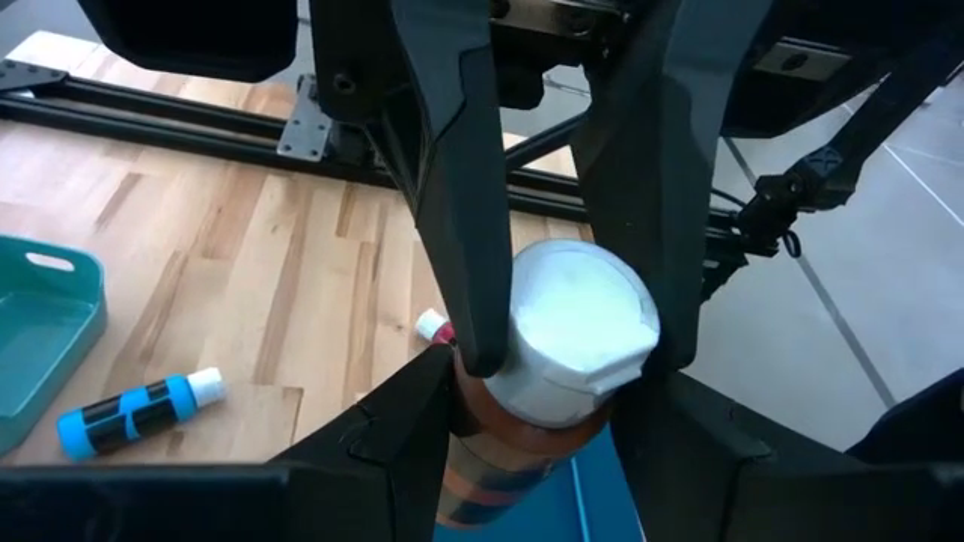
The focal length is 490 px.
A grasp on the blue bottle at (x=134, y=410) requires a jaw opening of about 36 millimeters.
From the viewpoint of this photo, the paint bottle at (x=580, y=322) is 77 millimeters away.
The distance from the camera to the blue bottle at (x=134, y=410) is 340 millimeters.
